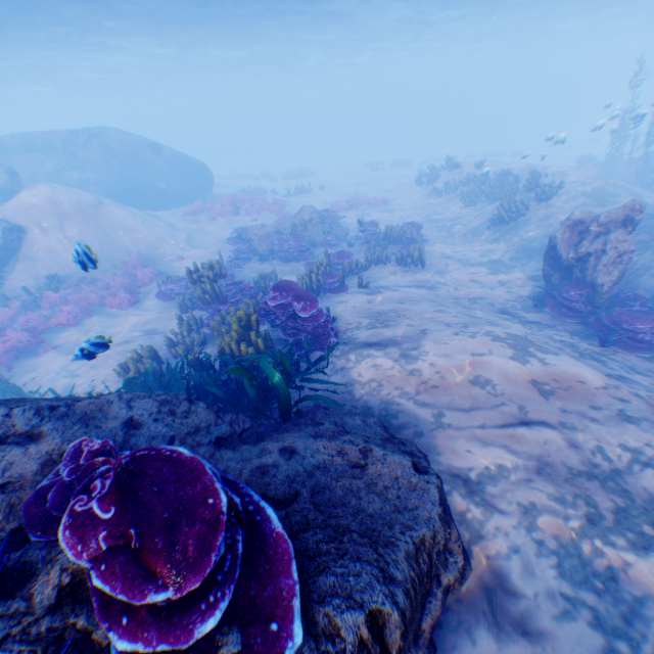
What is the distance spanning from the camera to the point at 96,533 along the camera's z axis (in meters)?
1.73

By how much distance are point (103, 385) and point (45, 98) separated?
69.8 m

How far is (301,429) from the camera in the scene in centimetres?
411

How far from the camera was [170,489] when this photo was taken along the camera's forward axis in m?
1.86

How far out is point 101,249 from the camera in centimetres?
1565

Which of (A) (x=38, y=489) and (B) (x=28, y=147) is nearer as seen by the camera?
(A) (x=38, y=489)

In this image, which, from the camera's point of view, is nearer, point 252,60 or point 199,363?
point 199,363

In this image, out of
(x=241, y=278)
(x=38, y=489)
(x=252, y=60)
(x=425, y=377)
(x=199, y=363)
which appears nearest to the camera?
(x=38, y=489)

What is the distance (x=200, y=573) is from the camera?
1.61m

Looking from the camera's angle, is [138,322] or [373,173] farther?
[373,173]

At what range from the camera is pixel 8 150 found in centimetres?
2330

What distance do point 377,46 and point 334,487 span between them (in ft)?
174

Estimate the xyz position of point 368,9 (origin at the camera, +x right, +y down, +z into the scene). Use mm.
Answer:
(3336, -25577, 26359)

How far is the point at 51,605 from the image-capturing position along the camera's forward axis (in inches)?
76.2

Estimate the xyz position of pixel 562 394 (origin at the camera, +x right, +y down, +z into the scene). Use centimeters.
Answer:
(357, 103, 495)

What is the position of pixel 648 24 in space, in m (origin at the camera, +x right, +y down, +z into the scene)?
(44.99, -42.42, 45.78)

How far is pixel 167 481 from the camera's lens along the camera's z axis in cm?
189

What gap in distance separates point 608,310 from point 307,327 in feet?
28.1

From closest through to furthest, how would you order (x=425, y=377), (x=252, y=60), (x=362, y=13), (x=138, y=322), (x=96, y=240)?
1. (x=425, y=377)
2. (x=138, y=322)
3. (x=96, y=240)
4. (x=362, y=13)
5. (x=252, y=60)

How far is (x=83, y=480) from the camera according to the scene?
8.38ft

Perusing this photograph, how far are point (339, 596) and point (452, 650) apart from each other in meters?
1.76

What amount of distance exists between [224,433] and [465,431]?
10.6 ft

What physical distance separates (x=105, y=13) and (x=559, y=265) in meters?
30.6
